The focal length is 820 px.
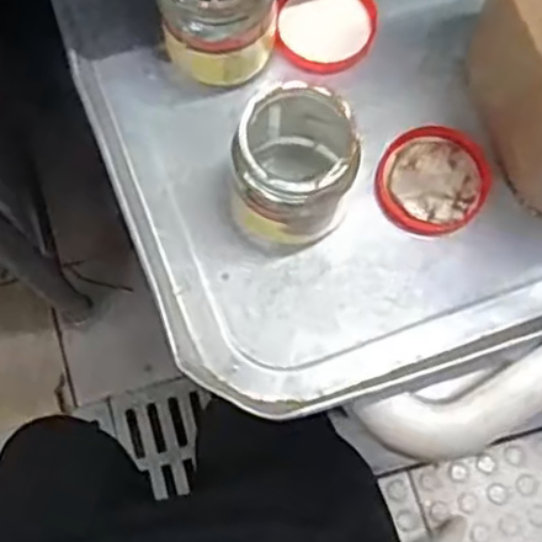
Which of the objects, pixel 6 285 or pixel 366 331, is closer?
pixel 366 331

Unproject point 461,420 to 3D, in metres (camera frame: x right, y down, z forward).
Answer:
(0.108, 0.085, 0.469)

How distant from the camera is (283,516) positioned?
0.588 metres

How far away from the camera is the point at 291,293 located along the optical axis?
0.479 m

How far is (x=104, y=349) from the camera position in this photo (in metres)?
1.116

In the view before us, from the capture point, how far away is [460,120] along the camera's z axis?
19.82 inches

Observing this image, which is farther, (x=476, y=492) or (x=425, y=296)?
(x=476, y=492)

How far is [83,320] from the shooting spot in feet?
3.680

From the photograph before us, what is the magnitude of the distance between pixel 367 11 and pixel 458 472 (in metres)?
0.725

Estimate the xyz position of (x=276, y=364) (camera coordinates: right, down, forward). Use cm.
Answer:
(0.3, 5.3, 46.4)

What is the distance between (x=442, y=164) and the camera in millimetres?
488

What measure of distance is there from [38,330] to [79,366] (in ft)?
0.251

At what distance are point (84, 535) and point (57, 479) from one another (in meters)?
0.053

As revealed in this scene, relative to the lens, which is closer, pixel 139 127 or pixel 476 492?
pixel 139 127

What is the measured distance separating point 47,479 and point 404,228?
354mm

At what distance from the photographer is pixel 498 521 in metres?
1.058

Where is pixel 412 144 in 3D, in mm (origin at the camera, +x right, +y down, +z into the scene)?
(85, -76, 496)

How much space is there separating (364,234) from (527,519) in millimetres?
714

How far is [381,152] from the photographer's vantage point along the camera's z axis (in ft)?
1.625

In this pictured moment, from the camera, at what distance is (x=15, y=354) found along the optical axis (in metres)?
1.122

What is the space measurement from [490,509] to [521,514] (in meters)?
0.039
